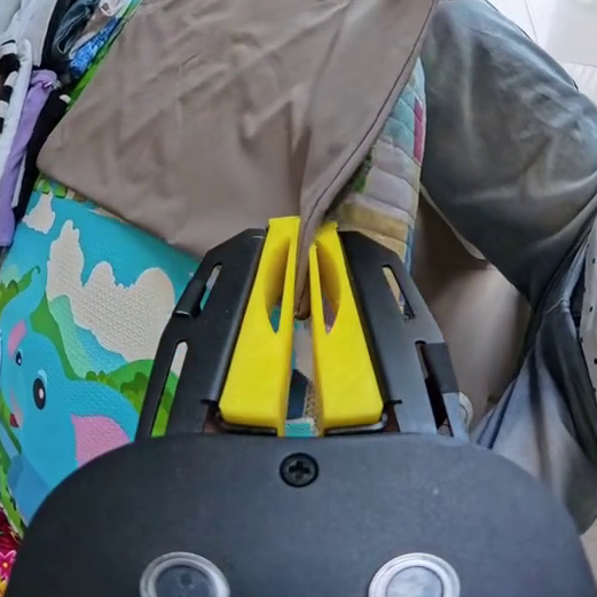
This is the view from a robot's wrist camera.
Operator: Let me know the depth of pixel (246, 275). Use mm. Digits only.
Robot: 95
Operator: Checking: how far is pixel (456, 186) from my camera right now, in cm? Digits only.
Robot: 46.9
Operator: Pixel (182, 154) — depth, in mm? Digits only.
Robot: 355
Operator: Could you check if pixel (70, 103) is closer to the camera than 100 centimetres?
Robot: Yep.
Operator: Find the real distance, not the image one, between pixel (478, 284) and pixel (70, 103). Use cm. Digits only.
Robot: 126.2
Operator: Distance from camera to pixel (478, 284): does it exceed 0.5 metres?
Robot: Yep.
